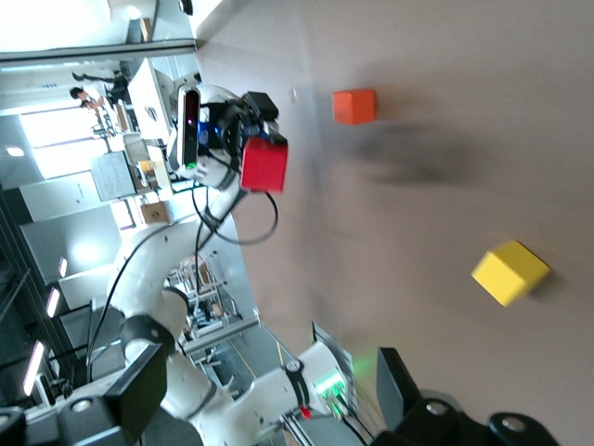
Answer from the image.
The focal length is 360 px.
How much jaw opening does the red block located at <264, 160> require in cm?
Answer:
5.9
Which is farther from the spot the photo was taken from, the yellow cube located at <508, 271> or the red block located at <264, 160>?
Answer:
red block
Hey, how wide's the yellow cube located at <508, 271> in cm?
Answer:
6.6
